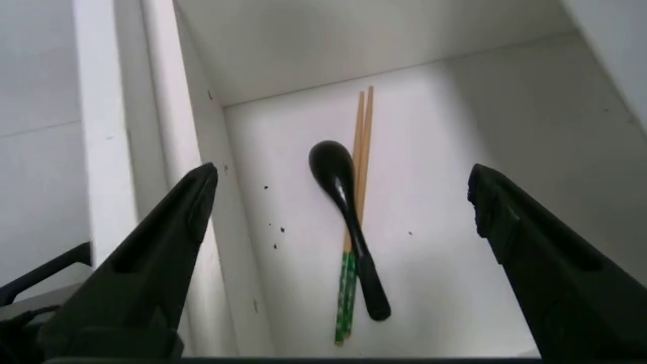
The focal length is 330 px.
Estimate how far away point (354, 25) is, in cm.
25.9
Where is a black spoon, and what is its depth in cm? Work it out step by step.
Position in the image: (331, 161)
Edges: (322, 141), (391, 313)
Size in pixels = √((391 − 322)² + (313 − 141)²) = 185 px
Physical size ≈ 15.8 cm
Distance = focal length × physical size ÷ size in pixels = 330 × 15.8 ÷ 185 = 28.2 cm
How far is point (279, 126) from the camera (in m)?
0.32
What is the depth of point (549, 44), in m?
0.35
